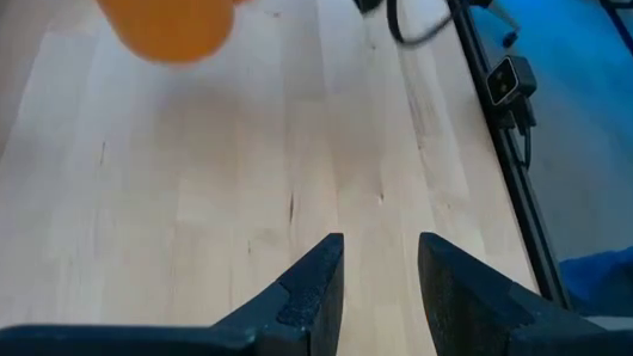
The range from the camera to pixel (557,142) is 5 feet.
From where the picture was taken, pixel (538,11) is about 6 feet away.
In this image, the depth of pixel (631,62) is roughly 6 feet.
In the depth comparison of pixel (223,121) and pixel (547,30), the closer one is pixel (223,121).
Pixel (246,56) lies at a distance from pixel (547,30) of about 7 feet.
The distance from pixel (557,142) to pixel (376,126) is 5 feet.
